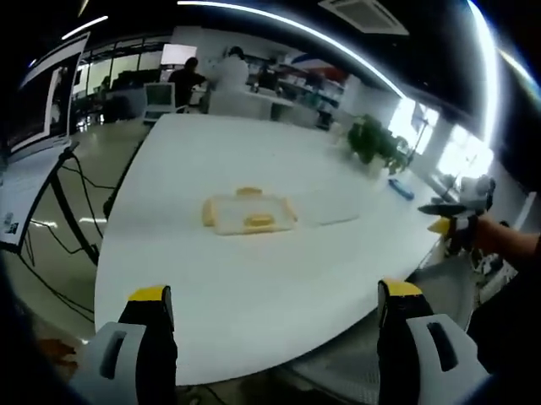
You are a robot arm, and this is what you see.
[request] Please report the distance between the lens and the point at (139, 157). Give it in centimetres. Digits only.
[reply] 45.0
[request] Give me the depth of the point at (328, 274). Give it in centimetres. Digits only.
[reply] 31.8
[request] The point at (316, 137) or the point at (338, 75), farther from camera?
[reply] point at (338, 75)
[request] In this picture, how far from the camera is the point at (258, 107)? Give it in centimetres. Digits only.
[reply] 112.0
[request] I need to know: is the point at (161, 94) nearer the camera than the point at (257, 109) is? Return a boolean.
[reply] False
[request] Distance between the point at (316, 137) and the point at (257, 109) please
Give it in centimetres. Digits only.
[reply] 46.0
